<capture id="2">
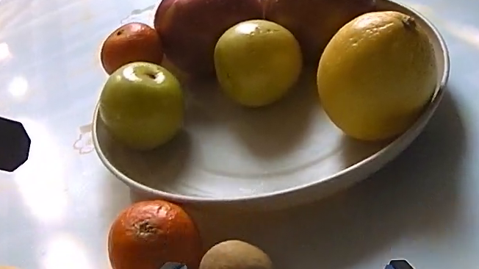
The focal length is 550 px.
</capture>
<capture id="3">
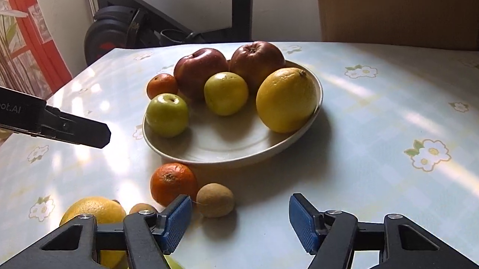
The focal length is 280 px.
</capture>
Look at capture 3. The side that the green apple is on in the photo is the left.
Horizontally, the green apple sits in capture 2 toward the left.
